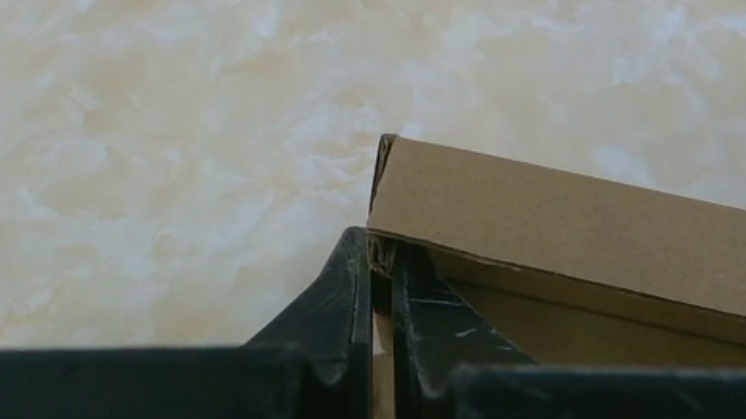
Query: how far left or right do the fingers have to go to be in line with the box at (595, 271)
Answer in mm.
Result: Best guess: 37 mm right.
